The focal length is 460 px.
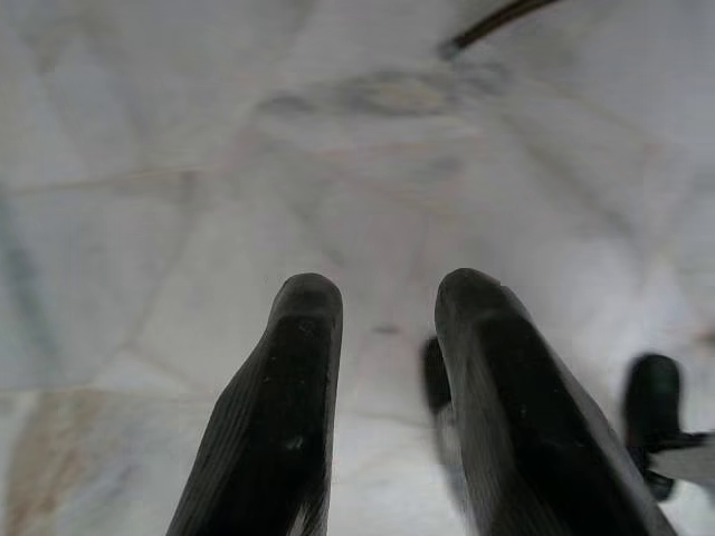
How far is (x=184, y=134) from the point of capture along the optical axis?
0.778 meters

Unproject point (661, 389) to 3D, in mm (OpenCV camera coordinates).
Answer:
(405, 164, 612)

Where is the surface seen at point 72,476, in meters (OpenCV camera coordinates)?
(-0.426, 0.306, 0.665)

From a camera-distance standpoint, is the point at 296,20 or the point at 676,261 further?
the point at 296,20

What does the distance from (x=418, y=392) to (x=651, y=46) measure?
68.1cm

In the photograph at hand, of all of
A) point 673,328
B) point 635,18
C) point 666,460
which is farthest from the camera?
point 635,18

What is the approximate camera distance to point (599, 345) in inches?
24.99

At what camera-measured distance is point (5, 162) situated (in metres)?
0.797

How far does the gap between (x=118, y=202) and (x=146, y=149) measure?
10.4cm

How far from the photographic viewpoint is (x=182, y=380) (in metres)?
0.669

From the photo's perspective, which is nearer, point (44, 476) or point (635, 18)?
point (44, 476)

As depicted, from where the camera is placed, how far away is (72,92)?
79.7cm

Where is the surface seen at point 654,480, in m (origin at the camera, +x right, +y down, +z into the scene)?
(0.367, 0.267, 0.570)

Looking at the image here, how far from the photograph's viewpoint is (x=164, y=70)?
79.1 centimetres

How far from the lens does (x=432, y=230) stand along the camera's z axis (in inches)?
25.97

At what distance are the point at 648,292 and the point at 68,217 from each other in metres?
0.929

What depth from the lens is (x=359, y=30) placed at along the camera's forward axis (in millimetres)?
752

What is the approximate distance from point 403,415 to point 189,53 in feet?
2.304

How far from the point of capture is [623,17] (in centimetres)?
75.1

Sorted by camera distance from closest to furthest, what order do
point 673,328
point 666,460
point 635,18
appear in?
point 666,460 < point 673,328 < point 635,18

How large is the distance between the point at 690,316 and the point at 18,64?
3.815 ft

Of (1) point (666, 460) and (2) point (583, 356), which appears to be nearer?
(1) point (666, 460)

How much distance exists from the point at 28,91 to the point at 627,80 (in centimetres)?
102.3
